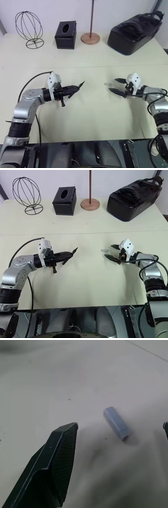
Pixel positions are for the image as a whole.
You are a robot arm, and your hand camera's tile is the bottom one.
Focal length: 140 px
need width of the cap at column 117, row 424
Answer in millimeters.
12
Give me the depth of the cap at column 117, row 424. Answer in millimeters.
122
